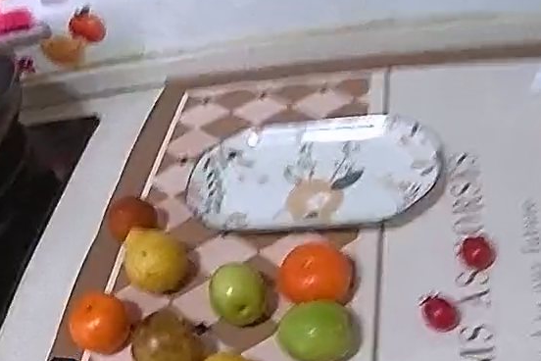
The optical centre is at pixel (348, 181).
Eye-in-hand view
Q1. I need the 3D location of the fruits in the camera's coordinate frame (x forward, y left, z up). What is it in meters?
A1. (0.522, 0.105, -0.106)

